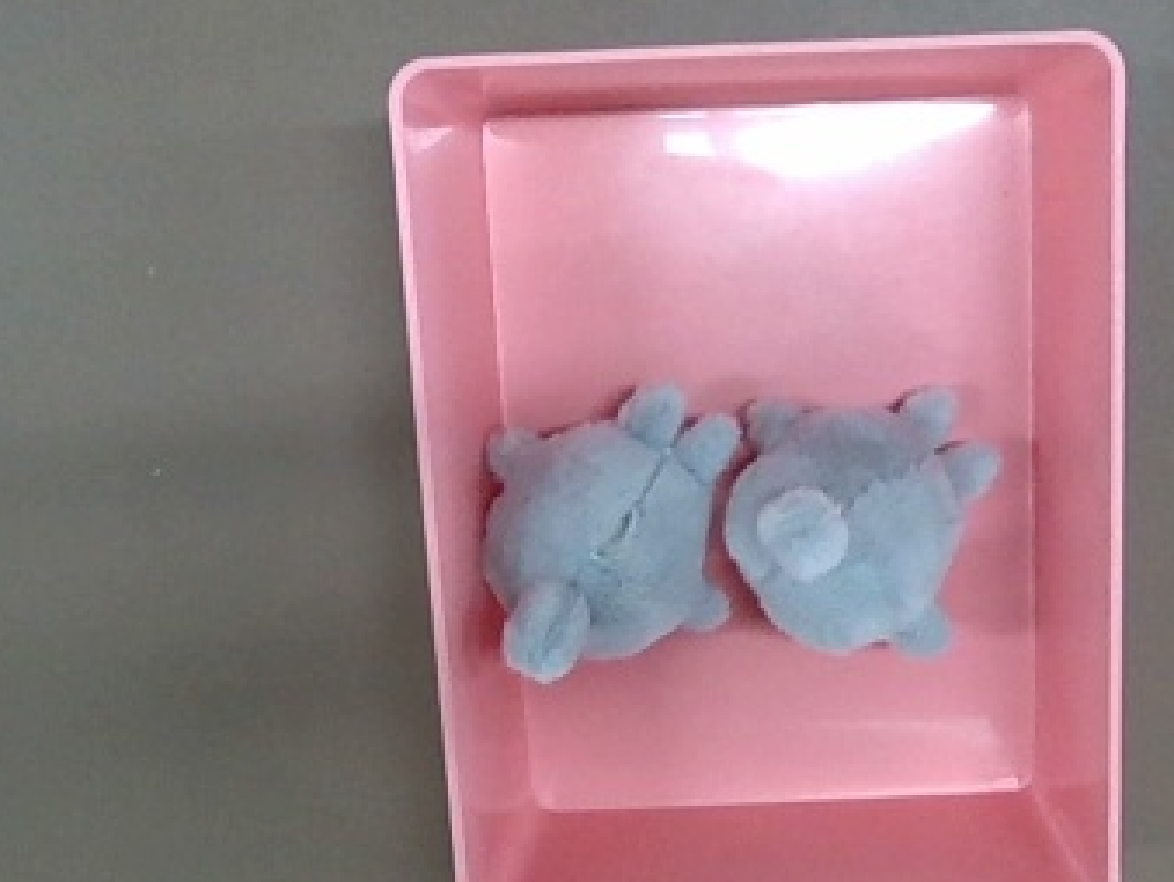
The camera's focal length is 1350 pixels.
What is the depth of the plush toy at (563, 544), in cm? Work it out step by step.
Real span ≈ 9.0 cm
Edges: (482, 568), (709, 502)
Span in pixels = sqrt((709 - 482)^2 + (568 - 502)^2) = 236 px
Depth = focal length * real span / span in pixels = 1350 * 9.0 / 236 = 51.5 cm
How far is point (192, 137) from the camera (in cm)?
53.3
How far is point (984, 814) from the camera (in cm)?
57.5
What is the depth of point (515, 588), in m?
0.501
